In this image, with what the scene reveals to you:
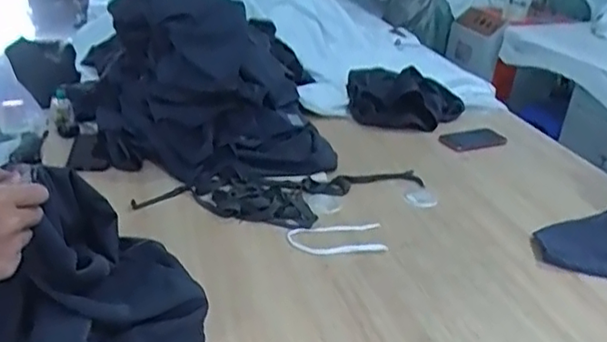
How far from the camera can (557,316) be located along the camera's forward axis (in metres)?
0.906

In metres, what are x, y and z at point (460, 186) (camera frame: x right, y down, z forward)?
(0.307, 0.031, 1.235)

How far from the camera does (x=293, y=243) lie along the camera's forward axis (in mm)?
1010

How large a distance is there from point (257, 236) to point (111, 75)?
0.519 m

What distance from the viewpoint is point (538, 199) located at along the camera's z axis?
119.3 cm

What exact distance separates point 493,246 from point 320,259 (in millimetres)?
306

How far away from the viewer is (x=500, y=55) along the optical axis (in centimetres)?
264.4

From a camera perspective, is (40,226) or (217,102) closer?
(40,226)

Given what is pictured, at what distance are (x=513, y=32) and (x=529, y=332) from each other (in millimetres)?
1902

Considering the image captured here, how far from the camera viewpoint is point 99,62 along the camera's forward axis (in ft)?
5.294

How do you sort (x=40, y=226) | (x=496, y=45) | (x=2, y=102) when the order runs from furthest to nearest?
(x=496, y=45)
(x=2, y=102)
(x=40, y=226)

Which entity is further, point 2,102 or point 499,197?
point 2,102

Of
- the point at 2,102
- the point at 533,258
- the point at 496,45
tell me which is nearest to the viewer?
the point at 533,258

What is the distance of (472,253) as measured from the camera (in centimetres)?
104.3

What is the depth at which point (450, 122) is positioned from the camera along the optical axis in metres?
1.519

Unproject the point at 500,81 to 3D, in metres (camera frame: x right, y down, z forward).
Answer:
(0.861, -0.392, 2.758)

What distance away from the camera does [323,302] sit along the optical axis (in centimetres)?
88.0

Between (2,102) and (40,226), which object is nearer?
(40,226)

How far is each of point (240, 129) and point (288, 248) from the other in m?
0.312

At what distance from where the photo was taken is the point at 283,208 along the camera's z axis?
1074 millimetres

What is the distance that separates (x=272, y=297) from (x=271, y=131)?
0.431m

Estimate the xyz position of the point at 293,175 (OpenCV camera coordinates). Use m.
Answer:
(-0.020, 0.008, 1.178)

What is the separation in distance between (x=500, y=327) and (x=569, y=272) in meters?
0.201
